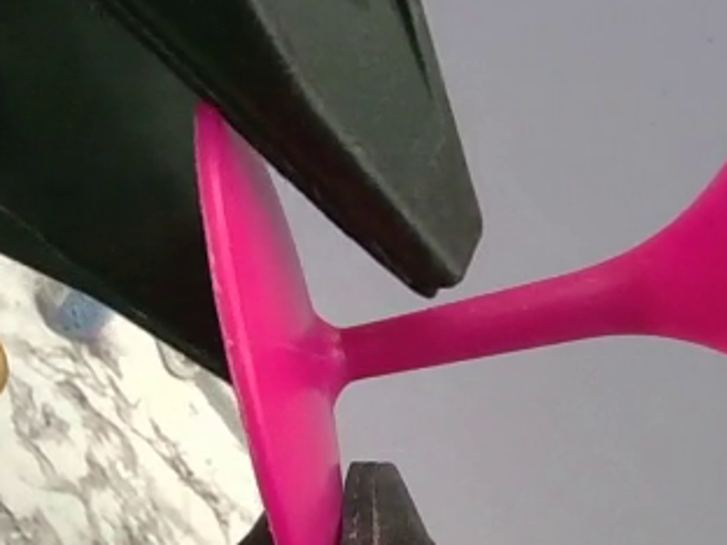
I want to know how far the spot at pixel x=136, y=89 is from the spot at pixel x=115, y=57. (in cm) Approximately 0.6cm.
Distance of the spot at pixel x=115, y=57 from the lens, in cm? The spot at pixel x=115, y=57 sits about 14.2cm away.
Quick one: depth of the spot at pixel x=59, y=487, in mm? Looks like 598mm.
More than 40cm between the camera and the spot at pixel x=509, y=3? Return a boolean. true
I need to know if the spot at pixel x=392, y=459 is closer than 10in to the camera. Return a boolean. false
